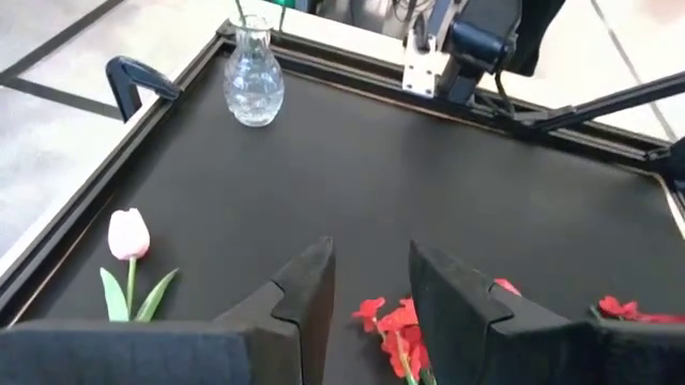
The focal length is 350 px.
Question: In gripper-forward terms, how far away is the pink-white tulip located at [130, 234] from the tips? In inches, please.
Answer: Still 7.1 in.

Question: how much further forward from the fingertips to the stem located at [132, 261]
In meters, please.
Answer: That'd be 0.172 m.

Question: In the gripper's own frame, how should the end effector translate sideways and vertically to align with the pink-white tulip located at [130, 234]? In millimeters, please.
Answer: Move 203 mm left and 82 mm down.

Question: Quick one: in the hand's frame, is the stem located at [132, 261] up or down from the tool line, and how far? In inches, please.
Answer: The gripper should go 4.1 in down.

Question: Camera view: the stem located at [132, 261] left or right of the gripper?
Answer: Left, as far as I can tell.

